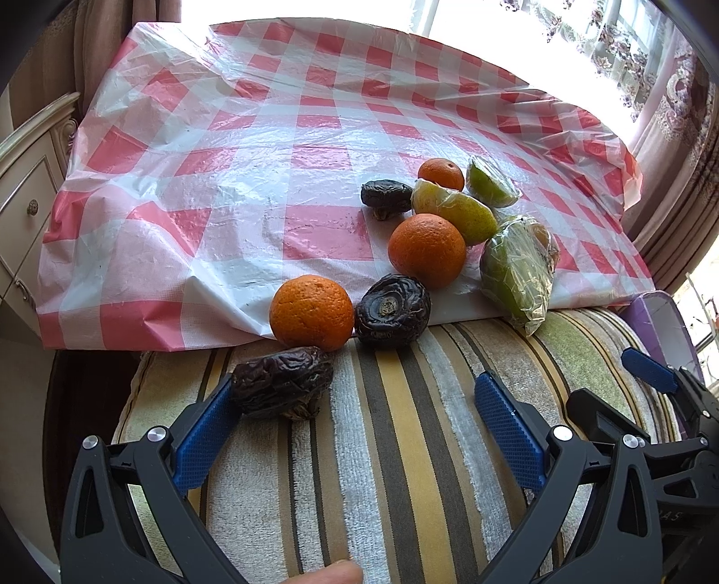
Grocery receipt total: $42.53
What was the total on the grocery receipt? $42.53
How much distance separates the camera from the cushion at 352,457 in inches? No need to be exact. Close to 3 inches.
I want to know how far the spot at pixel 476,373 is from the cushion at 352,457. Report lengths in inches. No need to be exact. 3 inches or so.
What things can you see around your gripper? Orange fruits, dark wrinkled items, plastic-wrapped green pieces, checked cloth, striped fabric, curtains, drawers.
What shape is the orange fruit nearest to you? It is round, like a slightly flattened ball.
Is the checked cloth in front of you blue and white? No, it's red and white.
